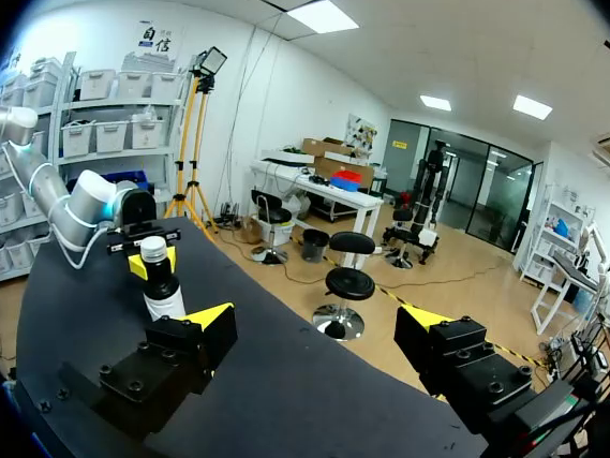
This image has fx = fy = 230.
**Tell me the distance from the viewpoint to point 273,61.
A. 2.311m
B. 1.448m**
A

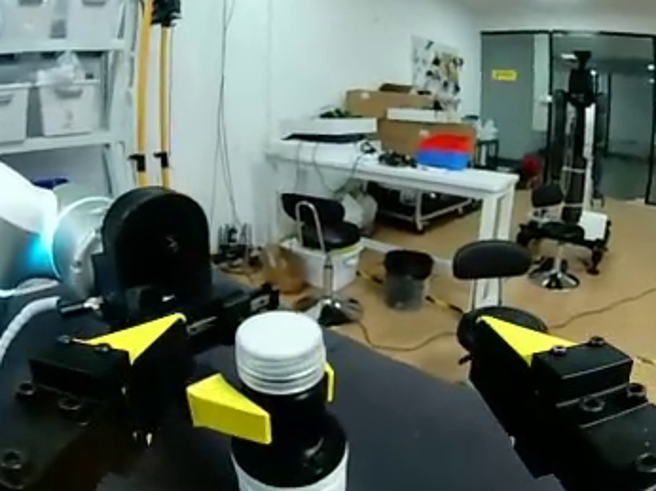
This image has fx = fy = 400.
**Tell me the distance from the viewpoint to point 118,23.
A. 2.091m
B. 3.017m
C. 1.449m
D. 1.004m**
C

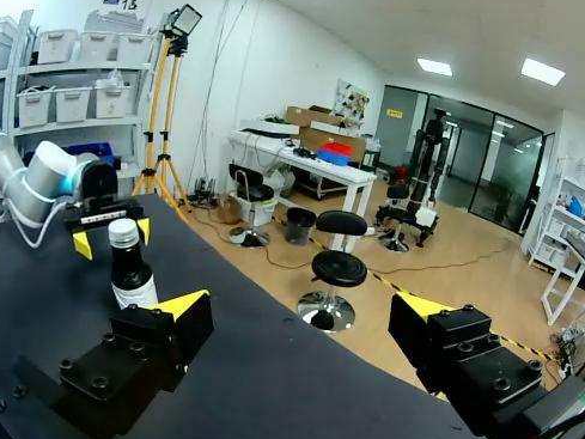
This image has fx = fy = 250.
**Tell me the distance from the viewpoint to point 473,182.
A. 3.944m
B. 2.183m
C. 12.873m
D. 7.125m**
A

